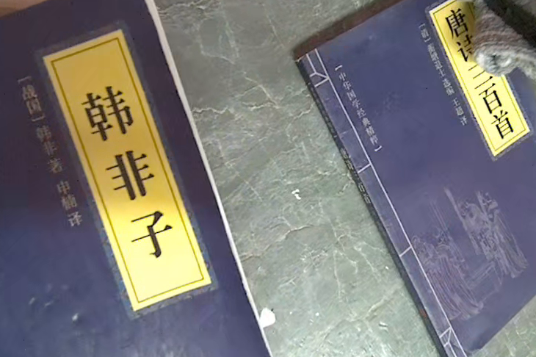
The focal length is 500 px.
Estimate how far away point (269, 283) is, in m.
0.25
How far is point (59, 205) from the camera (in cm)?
17.1
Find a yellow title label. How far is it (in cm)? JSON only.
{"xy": [92, 71], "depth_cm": 17.0}
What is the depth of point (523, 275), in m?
0.30
